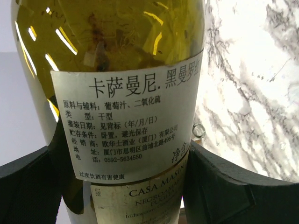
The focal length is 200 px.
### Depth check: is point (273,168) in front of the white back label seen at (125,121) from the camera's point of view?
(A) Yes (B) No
B

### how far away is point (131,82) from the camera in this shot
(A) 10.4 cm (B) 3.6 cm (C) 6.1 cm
C

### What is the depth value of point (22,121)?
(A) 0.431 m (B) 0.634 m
B

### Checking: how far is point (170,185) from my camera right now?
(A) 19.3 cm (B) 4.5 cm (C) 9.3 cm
C

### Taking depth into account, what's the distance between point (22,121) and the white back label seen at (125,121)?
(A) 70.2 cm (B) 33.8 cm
A

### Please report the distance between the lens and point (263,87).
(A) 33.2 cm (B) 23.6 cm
A

